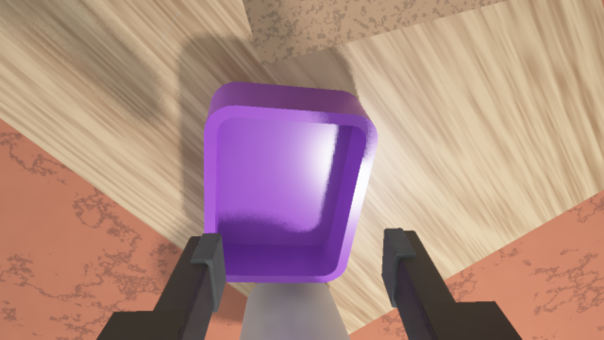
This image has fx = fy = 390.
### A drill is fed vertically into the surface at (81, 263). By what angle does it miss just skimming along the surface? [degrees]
90

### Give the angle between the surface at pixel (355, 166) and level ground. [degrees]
89

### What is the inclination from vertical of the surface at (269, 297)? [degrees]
9

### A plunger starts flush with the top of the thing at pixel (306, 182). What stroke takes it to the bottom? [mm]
27

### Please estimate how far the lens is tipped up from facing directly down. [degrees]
32

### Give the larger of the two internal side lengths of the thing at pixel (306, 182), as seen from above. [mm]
99

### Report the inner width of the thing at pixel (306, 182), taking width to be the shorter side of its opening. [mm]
71

